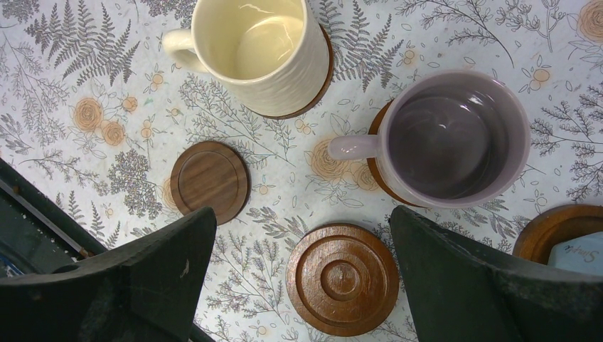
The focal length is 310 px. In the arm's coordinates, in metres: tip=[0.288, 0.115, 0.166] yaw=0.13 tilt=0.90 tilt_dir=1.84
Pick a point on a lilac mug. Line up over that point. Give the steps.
Lilac mug: at (449, 146)
Where the gripper would land: (334, 194)
Error right in the image ≈ 0.105 m
Error up in the image ≈ 0.044 m
Image right, in the arm's axes = (cos(yaw), sin(yaw)) = (cos(0.13), sin(0.13)) = (0.992, 0.130)
Image up, in the arm's axes = (-sin(yaw), cos(yaw)) = (-0.130, 0.992)
Move = error right · image right + error up · image up = 0.105 · (0.992, 0.130) + 0.044 · (-0.130, 0.992) = (0.098, 0.057) m
New position = tip + move = (0.288, 0.115) + (0.098, 0.057) = (0.386, 0.172) m
Length of the move = √(0.098² + 0.057²) = 0.113 m
Already lined up (within 0.02 m)? 0.113 ≥ 0.02, so no
